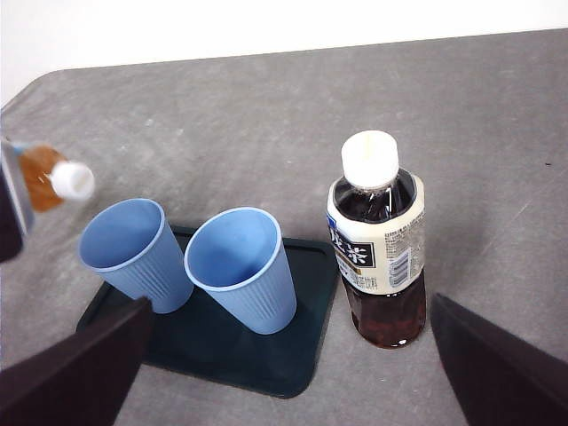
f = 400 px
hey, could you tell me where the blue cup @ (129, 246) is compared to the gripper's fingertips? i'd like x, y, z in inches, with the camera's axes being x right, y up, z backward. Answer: [-6.6, -0.2, -11.4]
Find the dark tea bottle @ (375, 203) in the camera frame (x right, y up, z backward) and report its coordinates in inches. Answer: [1.9, 0.2, -9.0]
